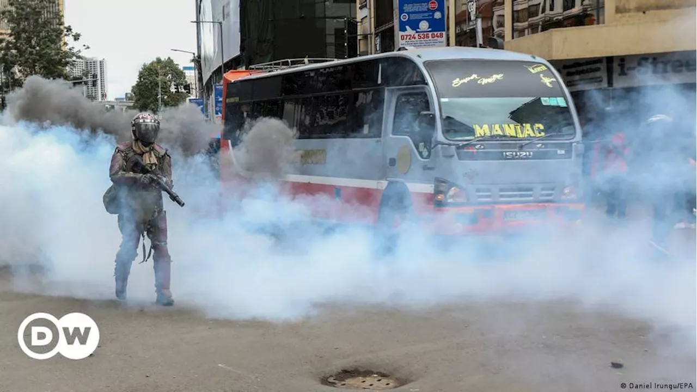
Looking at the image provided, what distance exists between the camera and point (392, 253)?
29.4ft

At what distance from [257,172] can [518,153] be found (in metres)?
5.42

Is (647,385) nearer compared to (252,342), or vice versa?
(647,385)

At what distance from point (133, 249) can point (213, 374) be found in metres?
2.67

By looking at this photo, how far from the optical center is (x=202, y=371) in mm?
5117

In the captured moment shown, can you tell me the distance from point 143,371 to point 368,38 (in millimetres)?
24612

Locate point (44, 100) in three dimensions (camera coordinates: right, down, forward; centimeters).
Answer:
(-467, -147, 1176)

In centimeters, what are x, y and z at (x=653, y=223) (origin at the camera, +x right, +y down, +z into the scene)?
(347, 31, 870)

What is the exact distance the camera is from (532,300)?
22.5ft

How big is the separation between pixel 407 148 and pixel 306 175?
270 cm

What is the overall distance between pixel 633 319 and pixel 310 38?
1618 inches

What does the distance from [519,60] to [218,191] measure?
6.28m

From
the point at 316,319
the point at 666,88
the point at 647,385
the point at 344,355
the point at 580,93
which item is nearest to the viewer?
the point at 647,385

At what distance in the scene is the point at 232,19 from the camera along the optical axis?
175 feet

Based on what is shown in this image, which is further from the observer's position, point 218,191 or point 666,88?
point 218,191

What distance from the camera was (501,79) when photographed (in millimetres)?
9398

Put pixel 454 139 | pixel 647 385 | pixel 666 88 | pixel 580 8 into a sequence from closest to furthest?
pixel 647 385, pixel 454 139, pixel 666 88, pixel 580 8

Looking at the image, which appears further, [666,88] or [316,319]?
[666,88]

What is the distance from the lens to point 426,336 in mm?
5836

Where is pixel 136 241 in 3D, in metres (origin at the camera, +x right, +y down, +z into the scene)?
(-2.03, 0.44, 7.33)

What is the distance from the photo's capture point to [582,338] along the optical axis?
5602 mm

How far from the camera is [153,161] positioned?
24.0ft

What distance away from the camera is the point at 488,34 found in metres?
19.8
